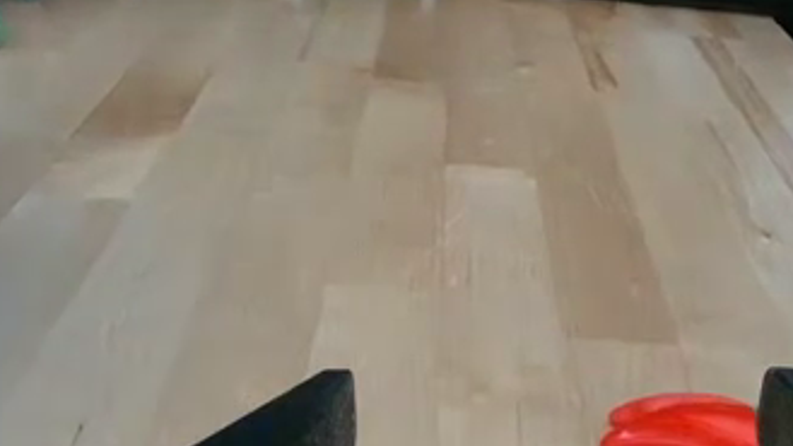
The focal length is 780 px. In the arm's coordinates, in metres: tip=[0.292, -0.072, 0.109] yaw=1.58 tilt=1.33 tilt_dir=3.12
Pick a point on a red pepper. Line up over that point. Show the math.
Red pepper: pixel (683, 435)
Where the gripper would land: below the image
Error right in the image ~ 0.069 m
Error up in the image ~ 0.094 m
Image right, in the arm's axes = (cos(yaw), sin(yaw)) = (cos(1.58), sin(1.58)) = (-0.009, 1.000)
Image up, in the arm's axes = (-sin(yaw), cos(yaw)) = (-1.000, -0.009)
Move = error right * image right + error up * image up = 0.069 * (-0.009, 1.000) + 0.094 * (-1.000, -0.009) = (-0.095, 0.068) m
New position = tip + move = (0.292, -0.072) + (-0.095, 0.068) = (0.197, -0.004) m
Distance to move = sqrt((-0.095)**2 + 0.068**2) = 0.117 m
Lined up to begin with (within 0.02 m)? 0.117 >= 0.02, so no
